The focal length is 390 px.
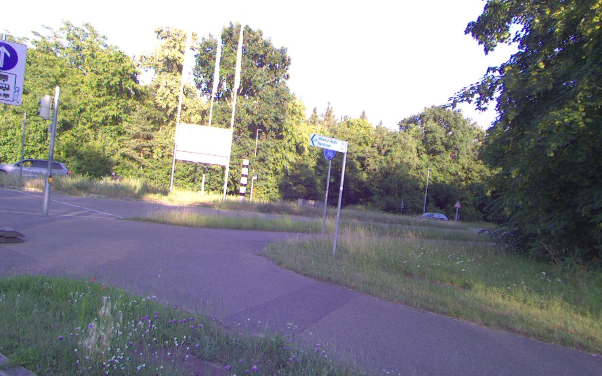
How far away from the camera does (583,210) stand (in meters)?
10.4

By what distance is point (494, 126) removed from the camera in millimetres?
9440

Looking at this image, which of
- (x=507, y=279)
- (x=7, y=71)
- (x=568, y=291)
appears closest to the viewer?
(x=7, y=71)

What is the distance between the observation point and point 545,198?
9.97 meters

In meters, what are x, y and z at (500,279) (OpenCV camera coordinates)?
(4.18, 1.86, 8.50)

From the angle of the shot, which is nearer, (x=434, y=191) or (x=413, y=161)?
(x=413, y=161)

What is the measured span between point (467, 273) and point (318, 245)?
11.7 feet

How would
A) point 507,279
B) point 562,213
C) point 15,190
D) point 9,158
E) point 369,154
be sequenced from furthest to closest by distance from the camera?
point 369,154, point 9,158, point 15,190, point 562,213, point 507,279

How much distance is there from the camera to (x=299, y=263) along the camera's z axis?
298 inches

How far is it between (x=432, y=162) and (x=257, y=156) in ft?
131

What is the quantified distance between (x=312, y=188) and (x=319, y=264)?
4597 cm

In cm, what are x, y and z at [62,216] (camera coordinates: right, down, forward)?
(-709, 83, 1117)

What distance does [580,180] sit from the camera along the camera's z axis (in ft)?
29.6

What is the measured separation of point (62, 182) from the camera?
60.6ft

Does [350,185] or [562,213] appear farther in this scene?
[350,185]

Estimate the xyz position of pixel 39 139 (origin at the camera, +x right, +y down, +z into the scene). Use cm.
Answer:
(-2563, -460, 3677)

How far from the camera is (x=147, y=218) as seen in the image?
40.7 feet

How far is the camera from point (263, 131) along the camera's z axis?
50420 millimetres

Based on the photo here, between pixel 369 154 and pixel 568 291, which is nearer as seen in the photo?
pixel 568 291

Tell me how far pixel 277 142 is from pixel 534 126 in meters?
48.3

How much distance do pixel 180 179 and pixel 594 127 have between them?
135 ft

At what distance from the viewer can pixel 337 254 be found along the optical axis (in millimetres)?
8510

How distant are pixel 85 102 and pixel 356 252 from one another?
47.5 m
